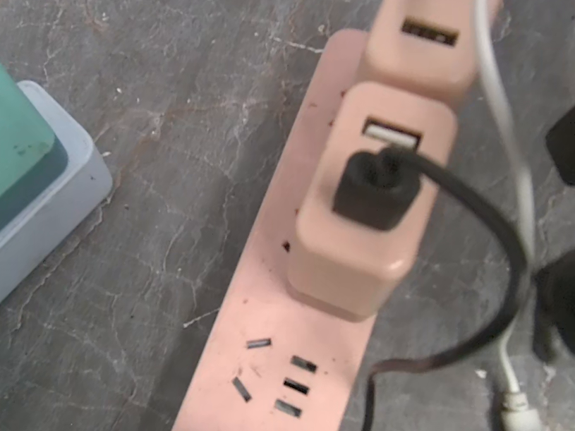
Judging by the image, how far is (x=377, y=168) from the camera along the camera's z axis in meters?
0.090

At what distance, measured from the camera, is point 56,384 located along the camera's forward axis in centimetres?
15.8

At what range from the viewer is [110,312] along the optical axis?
0.169 metres

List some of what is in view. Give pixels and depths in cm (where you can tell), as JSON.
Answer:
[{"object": "pink power strip", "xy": [274, 324], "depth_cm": 14.1}, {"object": "white cable", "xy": [495, 89]}, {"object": "black cable", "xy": [518, 272]}, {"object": "tan adapter", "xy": [422, 31], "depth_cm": 12.4}]

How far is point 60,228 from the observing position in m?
0.171

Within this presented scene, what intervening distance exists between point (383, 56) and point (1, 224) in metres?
0.124

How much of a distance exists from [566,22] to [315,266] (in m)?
0.165

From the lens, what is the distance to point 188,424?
129mm

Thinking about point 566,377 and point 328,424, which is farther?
point 566,377

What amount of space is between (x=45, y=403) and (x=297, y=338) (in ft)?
0.317

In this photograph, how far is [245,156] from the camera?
19.3 centimetres

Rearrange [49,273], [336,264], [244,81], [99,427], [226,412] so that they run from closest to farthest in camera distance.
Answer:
[336,264] → [226,412] → [99,427] → [49,273] → [244,81]

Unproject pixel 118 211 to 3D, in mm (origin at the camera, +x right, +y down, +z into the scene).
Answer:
(-68, -1, 184)

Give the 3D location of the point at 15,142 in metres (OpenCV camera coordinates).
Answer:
(-0.079, -0.020, 0.133)

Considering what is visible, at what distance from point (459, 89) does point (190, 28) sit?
0.136m

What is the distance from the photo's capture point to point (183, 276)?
0.175m

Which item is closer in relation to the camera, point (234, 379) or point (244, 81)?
point (234, 379)

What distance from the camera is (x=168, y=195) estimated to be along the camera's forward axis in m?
0.187
